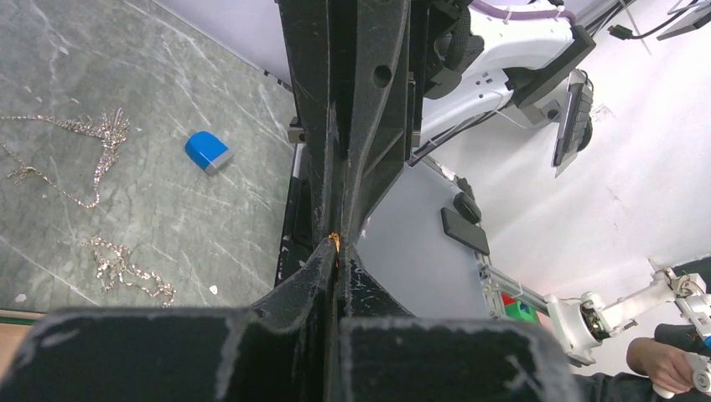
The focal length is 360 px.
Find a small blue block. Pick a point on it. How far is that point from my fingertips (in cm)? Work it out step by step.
Where the fingertips would meet: at (339, 245), depth ≈ 14.9 cm
Small blue block: at (208, 152), depth ≈ 46.4 cm
Forward = object depth − fingertip depth = 46.4 − 14.9 = 31.5 cm
Right of the fingertips ≈ -18.2 cm
Down from the fingertips ≈ -8.2 cm
Distance = √(forward² + right² + down²) = √(31.5² + (-18.2)² + (-8.2)²) = 37.3 cm
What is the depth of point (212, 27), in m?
0.656
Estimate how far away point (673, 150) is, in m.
1.151
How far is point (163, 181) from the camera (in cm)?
42.7
